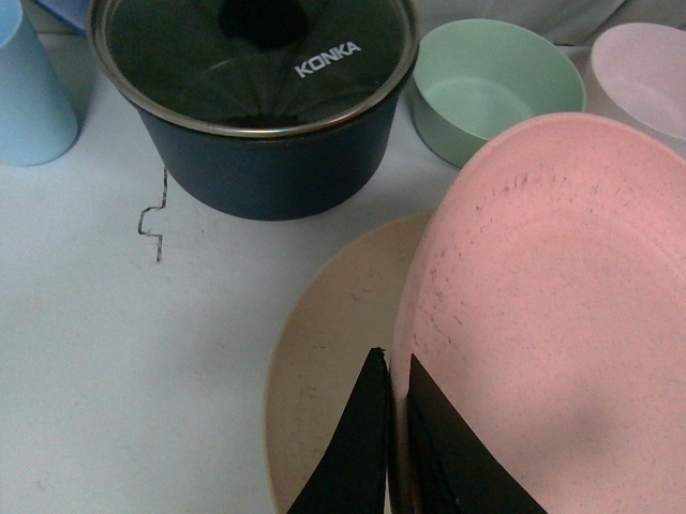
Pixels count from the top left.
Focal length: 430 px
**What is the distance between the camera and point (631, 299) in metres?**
0.161

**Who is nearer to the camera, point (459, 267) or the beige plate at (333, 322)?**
point (459, 267)

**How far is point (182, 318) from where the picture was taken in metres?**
0.239

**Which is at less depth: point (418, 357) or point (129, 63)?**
point (418, 357)

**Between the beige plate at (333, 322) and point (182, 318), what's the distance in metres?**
0.087

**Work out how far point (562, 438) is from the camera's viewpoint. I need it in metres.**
0.131

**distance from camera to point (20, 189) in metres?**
0.270

